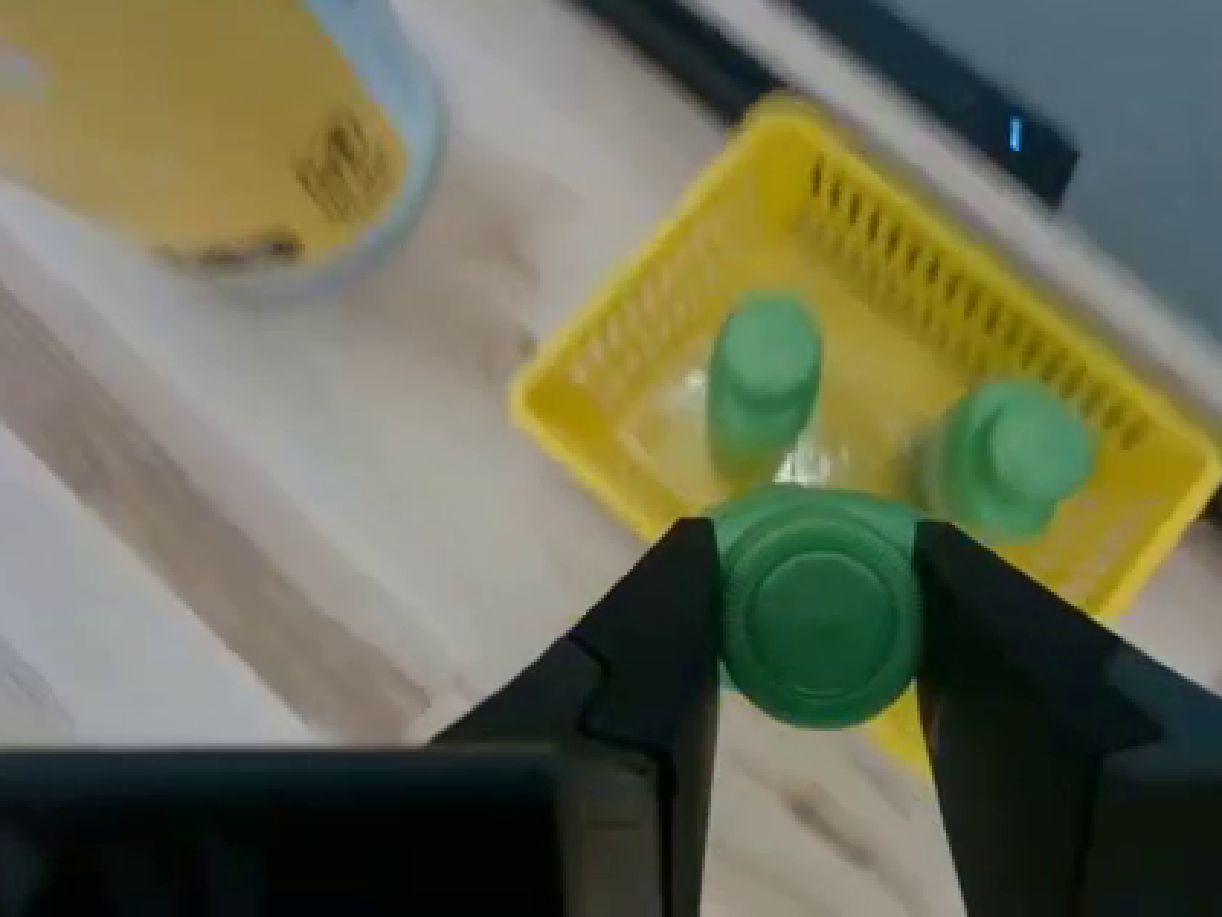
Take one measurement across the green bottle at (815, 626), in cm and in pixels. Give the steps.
Physical span ≈ 2.4 cm
Edge pixels: (815, 488), (815, 726)
Apparent span = 726 − 488 = 238 px
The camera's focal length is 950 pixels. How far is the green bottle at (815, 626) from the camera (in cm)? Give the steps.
Depth = focal length × physical span / apparent span = 950 × 2.4 / 238 = 9.6 cm
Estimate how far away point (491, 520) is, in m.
0.290
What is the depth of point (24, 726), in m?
0.279
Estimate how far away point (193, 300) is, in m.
0.303
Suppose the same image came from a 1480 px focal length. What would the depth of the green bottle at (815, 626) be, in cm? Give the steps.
Depth = focal length × physical span / apparent span = 1480 × 2.4 / 238 = 14.9 cm
